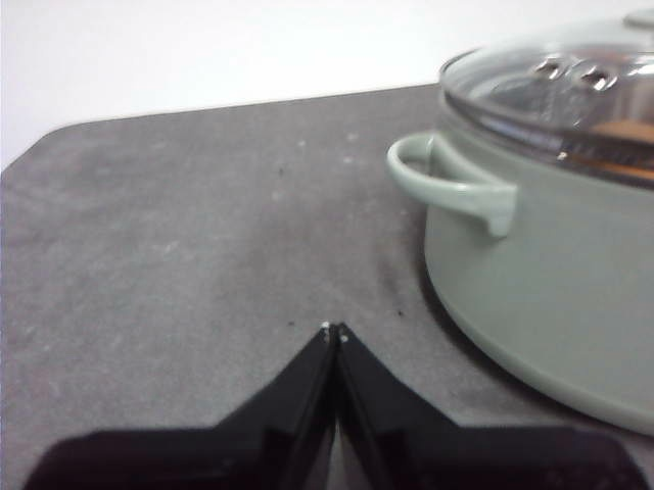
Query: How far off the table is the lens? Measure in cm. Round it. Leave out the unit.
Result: 21
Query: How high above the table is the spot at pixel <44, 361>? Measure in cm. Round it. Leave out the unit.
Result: 0
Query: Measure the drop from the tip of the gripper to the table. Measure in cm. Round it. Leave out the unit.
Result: 11
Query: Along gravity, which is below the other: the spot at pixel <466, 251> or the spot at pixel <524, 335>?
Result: spot at pixel <524, 335>
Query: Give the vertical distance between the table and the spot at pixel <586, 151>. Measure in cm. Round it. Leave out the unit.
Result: 14
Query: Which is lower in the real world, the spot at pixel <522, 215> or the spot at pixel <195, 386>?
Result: spot at pixel <195, 386>
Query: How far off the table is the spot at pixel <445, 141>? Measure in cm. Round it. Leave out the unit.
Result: 12
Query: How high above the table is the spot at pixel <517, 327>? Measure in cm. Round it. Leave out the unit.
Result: 5
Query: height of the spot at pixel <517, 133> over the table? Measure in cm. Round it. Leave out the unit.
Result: 14
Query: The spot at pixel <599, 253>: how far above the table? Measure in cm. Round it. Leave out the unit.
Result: 10
